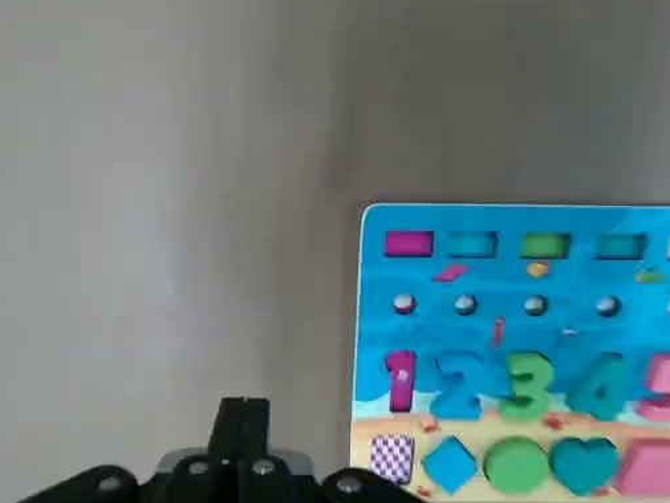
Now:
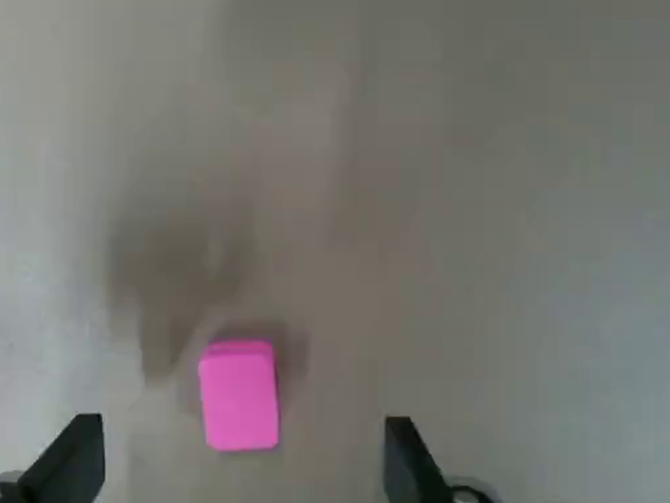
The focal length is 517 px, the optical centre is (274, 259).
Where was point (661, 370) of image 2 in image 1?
out of view
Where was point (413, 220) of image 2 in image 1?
out of view
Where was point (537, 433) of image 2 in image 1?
out of view
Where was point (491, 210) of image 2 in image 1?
out of view
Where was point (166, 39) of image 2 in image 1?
out of view
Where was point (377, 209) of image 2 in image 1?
out of view
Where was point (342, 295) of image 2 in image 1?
out of view
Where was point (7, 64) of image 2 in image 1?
out of view
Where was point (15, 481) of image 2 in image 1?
on the gripper
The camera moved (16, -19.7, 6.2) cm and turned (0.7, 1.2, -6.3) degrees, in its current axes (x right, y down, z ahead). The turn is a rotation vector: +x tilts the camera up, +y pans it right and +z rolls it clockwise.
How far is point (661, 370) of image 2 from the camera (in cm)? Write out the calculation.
Same point in image 1: out of view, so can't triangulate
Depth: about 16.9 cm
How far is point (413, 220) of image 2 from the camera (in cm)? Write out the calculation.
Same point in image 1: out of view, so can't triangulate
Depth: about 15.9 cm
